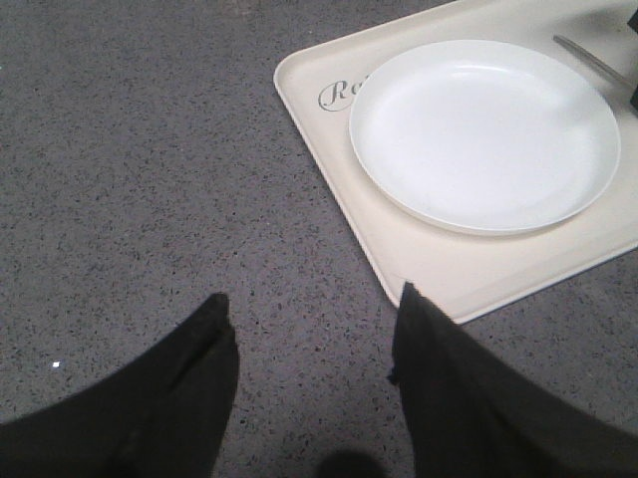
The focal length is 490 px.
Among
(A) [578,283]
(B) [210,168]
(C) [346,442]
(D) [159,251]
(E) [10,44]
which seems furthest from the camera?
(E) [10,44]

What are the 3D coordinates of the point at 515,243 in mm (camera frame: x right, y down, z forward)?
(124, 17, 312)

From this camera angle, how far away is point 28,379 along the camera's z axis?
0.284 meters

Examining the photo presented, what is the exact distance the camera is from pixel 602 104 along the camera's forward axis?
1.153ft

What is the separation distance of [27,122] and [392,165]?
0.302 meters

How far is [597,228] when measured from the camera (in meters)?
0.314

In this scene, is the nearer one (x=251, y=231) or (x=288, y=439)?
(x=288, y=439)

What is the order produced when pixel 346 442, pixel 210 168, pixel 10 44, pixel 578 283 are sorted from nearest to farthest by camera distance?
pixel 346 442
pixel 578 283
pixel 210 168
pixel 10 44

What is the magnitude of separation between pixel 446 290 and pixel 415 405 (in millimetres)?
199

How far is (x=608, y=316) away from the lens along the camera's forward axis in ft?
0.925

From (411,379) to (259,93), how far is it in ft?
1.112

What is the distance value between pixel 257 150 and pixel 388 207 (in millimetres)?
111

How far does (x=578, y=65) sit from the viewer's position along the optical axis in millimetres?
400

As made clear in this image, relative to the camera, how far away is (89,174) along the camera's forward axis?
0.370m

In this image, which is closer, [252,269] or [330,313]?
[330,313]

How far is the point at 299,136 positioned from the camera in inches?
14.89

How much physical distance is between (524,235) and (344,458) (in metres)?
0.175

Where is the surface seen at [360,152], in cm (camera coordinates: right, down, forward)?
(2.9, -4.5, 34.6)

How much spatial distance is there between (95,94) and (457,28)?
12.63 inches

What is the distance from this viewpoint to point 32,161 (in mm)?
382

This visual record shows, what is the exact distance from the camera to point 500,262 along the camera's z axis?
30.5 cm

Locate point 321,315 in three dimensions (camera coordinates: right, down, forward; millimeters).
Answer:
(1, 59, 294)

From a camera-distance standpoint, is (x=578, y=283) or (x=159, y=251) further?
(x=159, y=251)
